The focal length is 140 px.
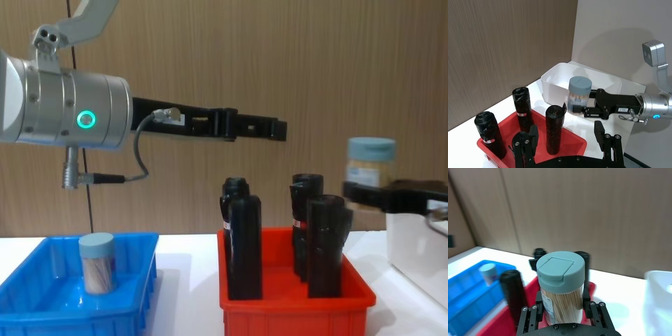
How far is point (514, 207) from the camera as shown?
60.2 cm

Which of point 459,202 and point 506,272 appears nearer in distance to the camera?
point 506,272

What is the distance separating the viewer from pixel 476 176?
0.63m

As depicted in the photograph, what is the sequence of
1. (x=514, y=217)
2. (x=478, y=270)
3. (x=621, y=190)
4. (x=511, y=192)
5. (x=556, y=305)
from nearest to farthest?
1. (x=556, y=305)
2. (x=621, y=190)
3. (x=478, y=270)
4. (x=511, y=192)
5. (x=514, y=217)

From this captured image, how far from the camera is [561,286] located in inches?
4.47

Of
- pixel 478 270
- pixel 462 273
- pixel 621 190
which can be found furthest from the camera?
pixel 478 270

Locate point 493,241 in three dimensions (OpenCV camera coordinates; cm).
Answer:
(-37.4, -6.2, 78.5)

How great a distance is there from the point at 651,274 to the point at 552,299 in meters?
0.28

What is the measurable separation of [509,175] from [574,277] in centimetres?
57.9

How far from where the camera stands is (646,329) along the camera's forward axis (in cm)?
31.1

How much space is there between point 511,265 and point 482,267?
3.79 inches

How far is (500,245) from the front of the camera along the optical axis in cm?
77.6

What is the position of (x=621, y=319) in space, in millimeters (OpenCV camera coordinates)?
(154, 167, 342)

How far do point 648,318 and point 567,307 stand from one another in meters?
0.31

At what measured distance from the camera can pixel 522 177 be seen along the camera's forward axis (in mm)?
517

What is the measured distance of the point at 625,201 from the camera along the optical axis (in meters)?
0.39

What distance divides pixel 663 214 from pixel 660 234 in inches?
2.14

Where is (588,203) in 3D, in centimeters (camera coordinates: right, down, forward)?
(9.2, -15.7, 44.1)

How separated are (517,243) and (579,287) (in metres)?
0.62

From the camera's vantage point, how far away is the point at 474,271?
1.676 feet

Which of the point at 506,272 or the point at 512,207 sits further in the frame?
the point at 512,207

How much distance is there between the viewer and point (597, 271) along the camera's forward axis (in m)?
0.53

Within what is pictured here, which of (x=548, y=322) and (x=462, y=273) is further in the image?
(x=462, y=273)
